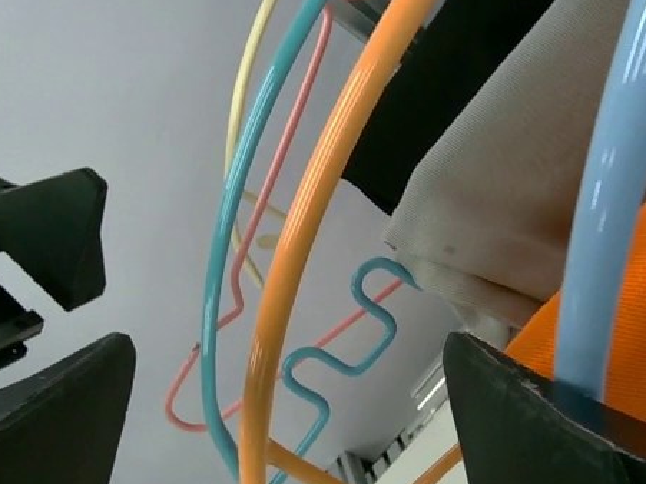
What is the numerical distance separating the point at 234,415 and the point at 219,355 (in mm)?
92

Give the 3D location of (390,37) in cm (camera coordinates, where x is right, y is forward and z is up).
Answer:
(1.4, 12.0, 4.3)

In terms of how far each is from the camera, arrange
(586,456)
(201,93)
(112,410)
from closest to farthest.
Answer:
(586,456)
(112,410)
(201,93)

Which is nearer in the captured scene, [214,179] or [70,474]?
[70,474]

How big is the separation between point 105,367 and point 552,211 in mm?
176

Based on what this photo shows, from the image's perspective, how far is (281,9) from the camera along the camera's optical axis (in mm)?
518

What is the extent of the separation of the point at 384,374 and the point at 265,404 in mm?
590

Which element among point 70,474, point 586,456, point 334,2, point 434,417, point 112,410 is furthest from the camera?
point 434,417

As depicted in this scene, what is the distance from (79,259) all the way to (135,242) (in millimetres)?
371

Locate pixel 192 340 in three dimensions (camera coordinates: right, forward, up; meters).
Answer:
(-0.153, 0.648, -0.115)

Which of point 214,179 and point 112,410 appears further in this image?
point 214,179

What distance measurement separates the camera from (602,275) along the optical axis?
0.096 metres

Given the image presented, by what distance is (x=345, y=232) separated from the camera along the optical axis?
62.9cm

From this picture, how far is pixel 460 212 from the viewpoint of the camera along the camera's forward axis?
0.215 m

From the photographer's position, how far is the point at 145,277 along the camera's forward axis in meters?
0.606

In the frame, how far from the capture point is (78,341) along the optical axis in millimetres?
620

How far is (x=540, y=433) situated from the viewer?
92 mm

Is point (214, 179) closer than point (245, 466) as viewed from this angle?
No

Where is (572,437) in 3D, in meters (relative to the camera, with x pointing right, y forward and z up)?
(0.037, 0.082, -0.029)

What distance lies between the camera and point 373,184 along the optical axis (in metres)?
0.396

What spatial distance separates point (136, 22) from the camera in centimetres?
50.8

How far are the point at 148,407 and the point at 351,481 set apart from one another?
0.277 meters

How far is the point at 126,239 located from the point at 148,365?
16.2cm
